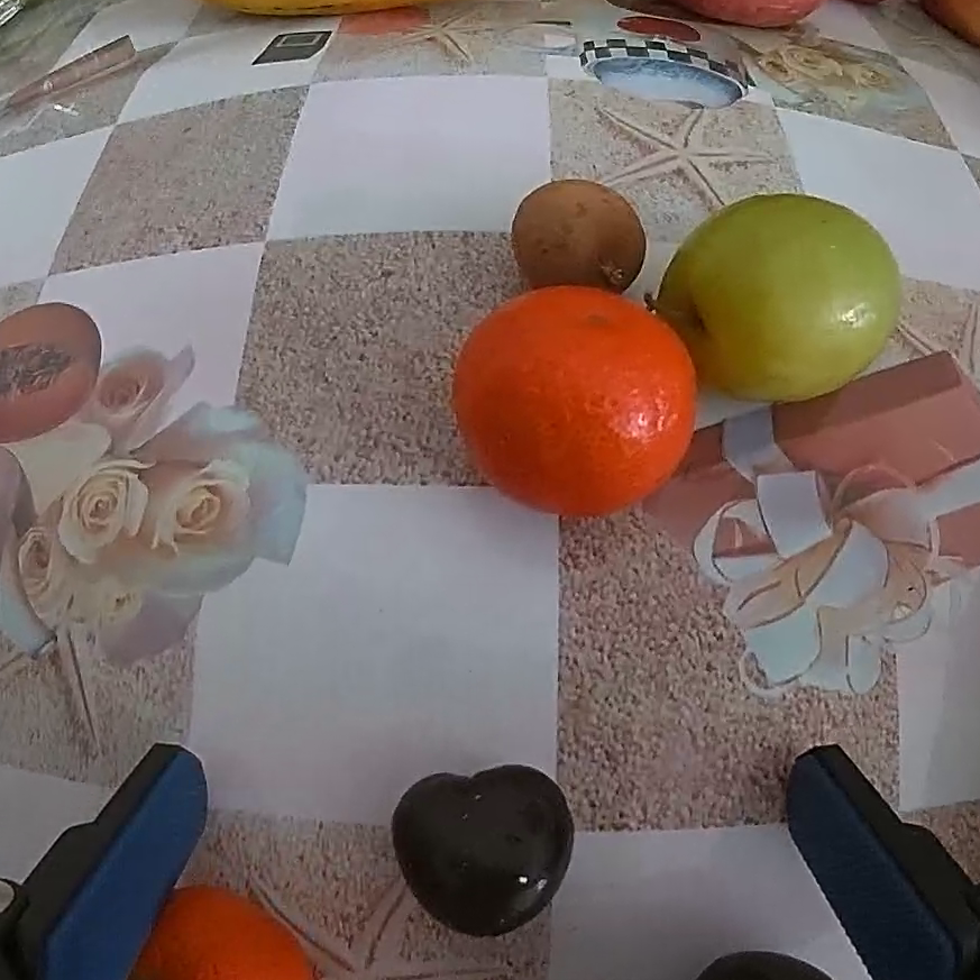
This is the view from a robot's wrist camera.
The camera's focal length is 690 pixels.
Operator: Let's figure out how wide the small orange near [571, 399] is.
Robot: About 0.037 m.
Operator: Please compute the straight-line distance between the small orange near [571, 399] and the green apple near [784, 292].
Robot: Approximately 0.042 m.
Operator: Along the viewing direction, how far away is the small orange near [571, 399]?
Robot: The small orange near [571, 399] sits about 0.097 m away.
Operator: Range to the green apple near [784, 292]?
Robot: About 0.099 m.
